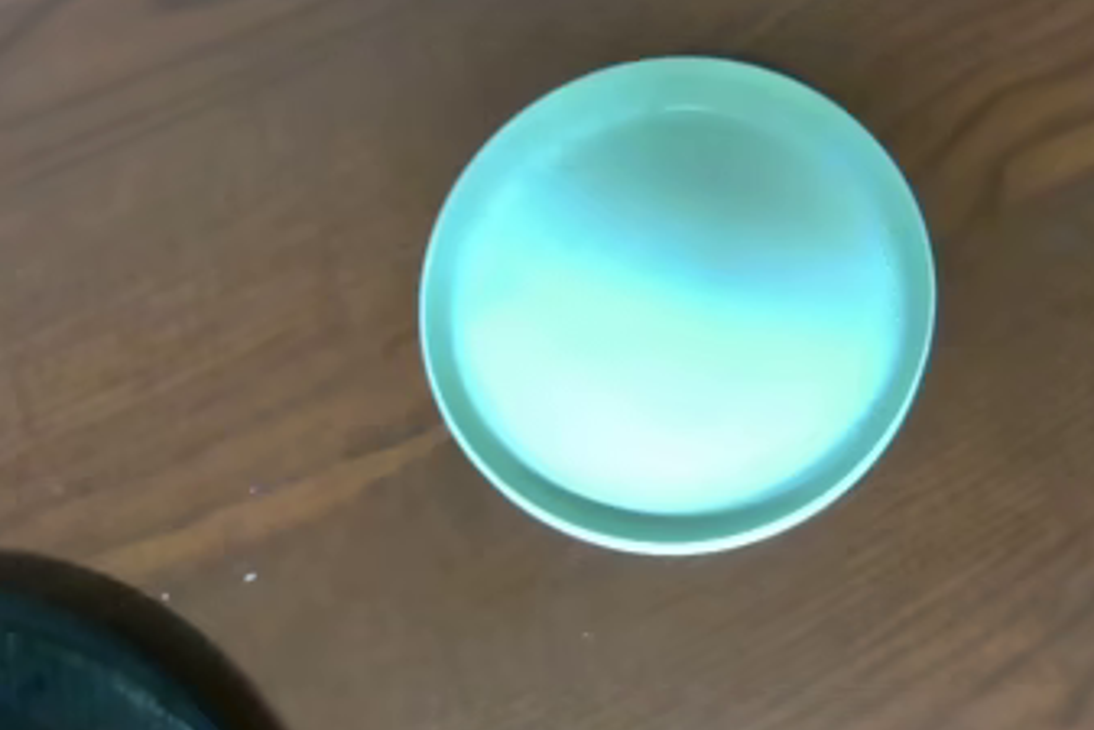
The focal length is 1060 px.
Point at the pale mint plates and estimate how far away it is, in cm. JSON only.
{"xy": [680, 303], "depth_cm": 39.9}
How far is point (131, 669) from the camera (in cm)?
39.1
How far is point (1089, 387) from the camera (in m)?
0.39
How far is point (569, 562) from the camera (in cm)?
39.2
